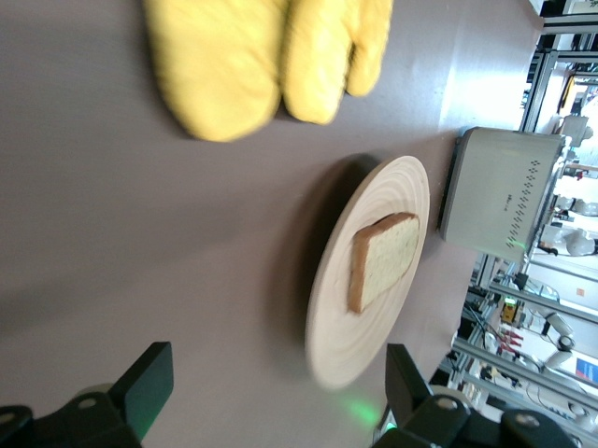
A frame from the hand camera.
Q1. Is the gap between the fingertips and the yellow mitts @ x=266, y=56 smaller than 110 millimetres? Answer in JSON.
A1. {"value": false}

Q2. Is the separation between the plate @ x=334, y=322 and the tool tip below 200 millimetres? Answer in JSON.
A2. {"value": false}

